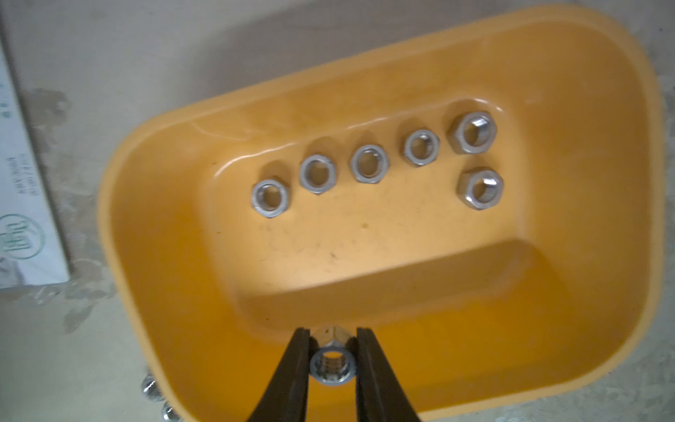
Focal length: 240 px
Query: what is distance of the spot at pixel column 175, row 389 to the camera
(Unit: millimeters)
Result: ~124 mm
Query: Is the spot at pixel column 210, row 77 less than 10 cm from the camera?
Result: No
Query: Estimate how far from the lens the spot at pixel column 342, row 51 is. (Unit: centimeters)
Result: ~15.5 cm
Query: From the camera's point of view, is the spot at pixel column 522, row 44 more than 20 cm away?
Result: No
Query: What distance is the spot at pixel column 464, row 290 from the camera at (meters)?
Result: ~0.177 m
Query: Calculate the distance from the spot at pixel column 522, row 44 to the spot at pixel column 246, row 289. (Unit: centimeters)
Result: ~20.7 cm
